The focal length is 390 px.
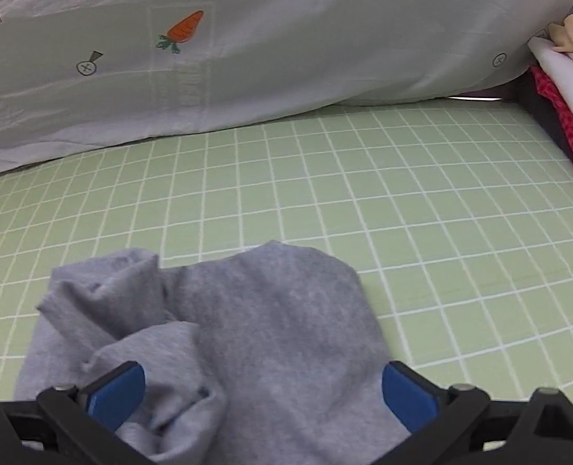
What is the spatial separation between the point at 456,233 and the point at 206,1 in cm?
36.4

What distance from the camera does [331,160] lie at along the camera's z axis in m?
0.44

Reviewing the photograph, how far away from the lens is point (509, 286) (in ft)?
0.96

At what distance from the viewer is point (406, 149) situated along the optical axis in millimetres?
449

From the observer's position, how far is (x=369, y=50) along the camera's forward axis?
1.485ft

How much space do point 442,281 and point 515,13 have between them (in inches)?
15.44

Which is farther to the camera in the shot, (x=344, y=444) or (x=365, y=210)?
(x=365, y=210)

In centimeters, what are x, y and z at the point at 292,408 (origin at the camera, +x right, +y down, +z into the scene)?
(0.4, 10.4, 21.7)

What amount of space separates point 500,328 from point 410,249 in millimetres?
106

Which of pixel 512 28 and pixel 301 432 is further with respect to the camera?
pixel 512 28

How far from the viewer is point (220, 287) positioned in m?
0.28

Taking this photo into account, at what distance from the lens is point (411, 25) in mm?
425

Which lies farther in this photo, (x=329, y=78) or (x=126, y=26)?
(x=329, y=78)

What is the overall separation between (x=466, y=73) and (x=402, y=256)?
333 mm

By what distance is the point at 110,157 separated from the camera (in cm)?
49.2

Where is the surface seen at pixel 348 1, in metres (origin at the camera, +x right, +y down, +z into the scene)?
(0.073, -0.267, 0.393)

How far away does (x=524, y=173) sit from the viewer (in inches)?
16.01
